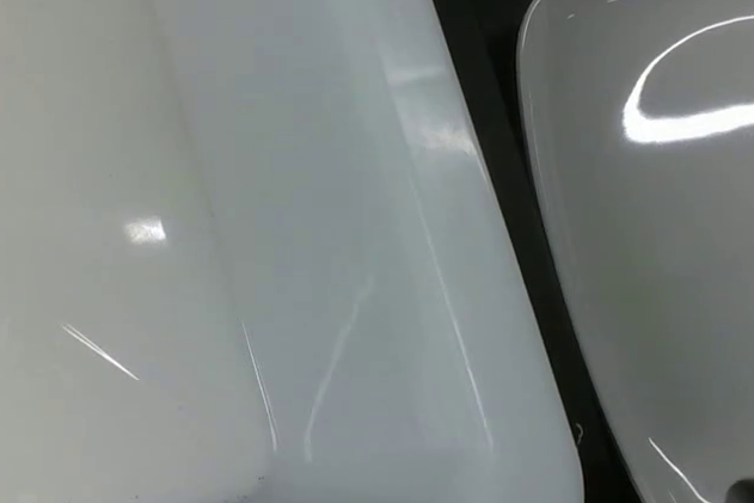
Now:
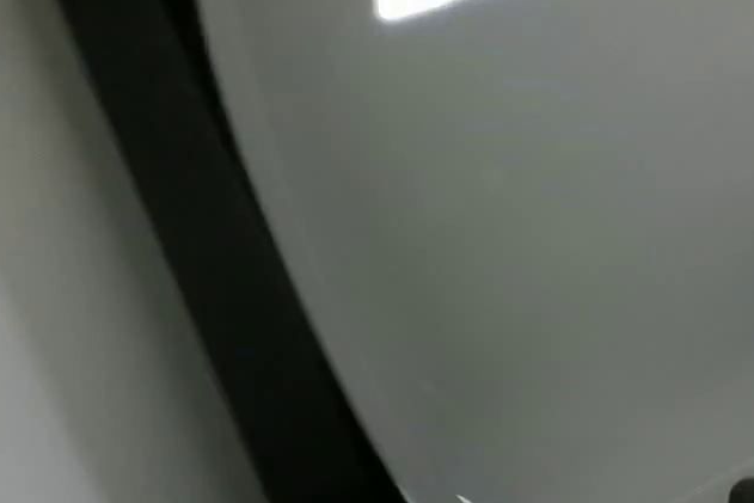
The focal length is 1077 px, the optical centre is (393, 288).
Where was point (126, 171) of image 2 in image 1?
hidden
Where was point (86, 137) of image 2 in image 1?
hidden
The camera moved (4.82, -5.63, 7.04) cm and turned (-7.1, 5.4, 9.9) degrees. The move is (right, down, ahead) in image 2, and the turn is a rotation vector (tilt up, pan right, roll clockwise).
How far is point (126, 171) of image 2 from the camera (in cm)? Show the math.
In image 1: hidden, so can't triangulate
Estimated depth ≈ 31.6 cm
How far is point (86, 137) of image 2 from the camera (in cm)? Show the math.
In image 1: hidden, so can't triangulate
Estimated depth ≈ 31.4 cm
